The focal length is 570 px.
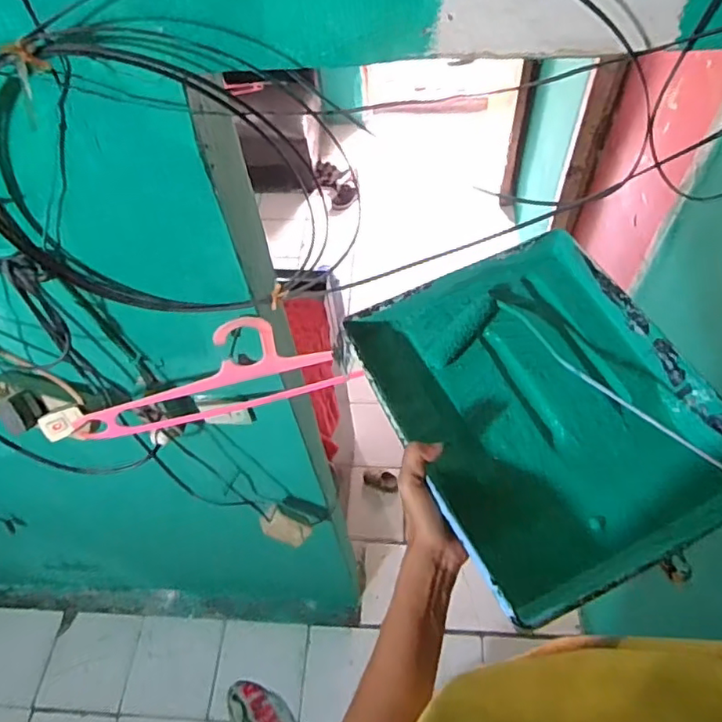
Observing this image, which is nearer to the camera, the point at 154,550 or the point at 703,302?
the point at 703,302

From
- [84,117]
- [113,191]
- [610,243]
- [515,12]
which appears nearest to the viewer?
[515,12]

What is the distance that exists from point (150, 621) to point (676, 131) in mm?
2326

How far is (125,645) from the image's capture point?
2.095 meters

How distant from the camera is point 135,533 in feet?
7.129

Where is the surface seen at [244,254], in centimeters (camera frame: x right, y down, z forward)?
(-13.7, -12.6, 66.6)

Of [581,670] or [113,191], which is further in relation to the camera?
[113,191]

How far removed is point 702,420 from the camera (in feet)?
1.845

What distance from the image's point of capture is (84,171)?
54.7cm

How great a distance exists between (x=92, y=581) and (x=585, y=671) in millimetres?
2311

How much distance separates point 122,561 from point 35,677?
0.451 m

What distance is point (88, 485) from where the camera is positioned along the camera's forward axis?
75.56 inches

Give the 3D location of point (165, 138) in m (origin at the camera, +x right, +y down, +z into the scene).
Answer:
(-0.174, -0.199, 0.498)

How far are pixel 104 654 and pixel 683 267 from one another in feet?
7.334

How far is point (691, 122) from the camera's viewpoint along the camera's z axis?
1.484 metres

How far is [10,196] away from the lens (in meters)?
0.572

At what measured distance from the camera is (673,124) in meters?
1.544

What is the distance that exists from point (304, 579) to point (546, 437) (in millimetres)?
1726

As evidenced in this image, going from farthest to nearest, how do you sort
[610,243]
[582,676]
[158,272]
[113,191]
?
[610,243], [158,272], [113,191], [582,676]

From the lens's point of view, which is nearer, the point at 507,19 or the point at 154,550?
the point at 507,19

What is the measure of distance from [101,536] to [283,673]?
83.6 centimetres

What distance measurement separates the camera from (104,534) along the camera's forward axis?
2182 mm

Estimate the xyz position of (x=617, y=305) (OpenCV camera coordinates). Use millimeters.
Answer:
(280, -61, 616)
